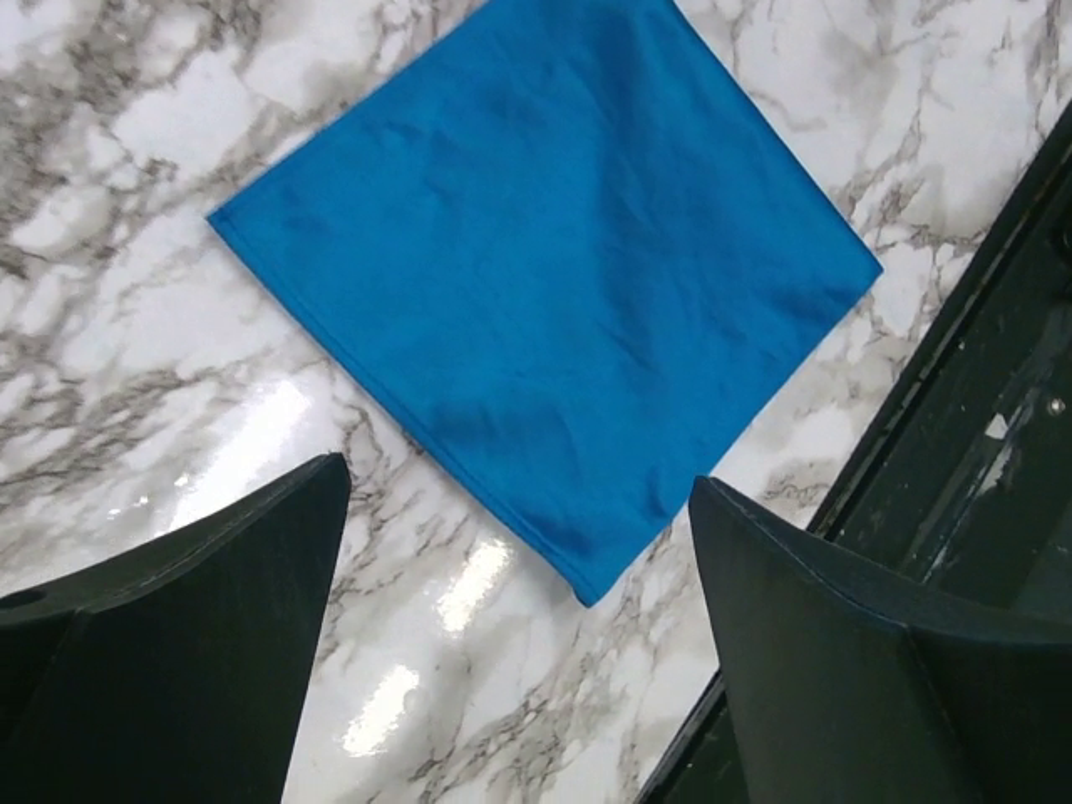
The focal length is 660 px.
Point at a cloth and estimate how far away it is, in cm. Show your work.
Pixel: (556, 243)
Opposite edges: (400, 73), (743, 429)
Size in the image = √((743 - 400)² + (429 - 73)²) = 494 px
Physical size ≈ 24.0 cm
Depth = focal length · physical size / size in the image = 660 · 24.0 / 494 = 32.1 cm
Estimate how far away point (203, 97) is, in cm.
28.3
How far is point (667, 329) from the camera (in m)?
0.332
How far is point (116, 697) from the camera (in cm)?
7.3
